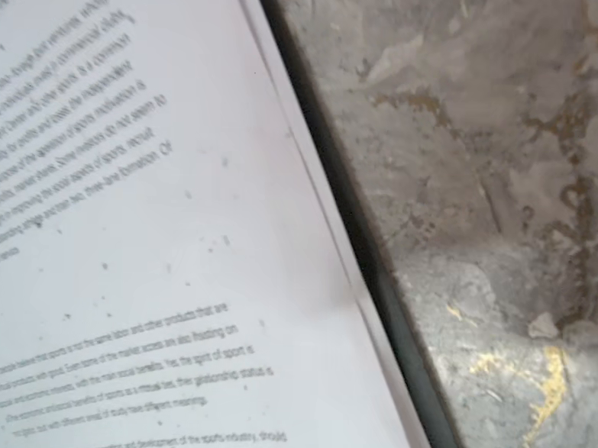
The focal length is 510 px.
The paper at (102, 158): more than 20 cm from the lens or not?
Nope.

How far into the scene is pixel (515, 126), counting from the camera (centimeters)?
It's roughly 9.9 cm from the lens.

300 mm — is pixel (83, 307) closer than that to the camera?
Yep.

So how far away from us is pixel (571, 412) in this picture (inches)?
The camera is 4.4 in from pixel (571, 412).

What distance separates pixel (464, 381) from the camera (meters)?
Around 0.123 m.

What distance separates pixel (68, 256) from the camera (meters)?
Approximately 0.177 m.

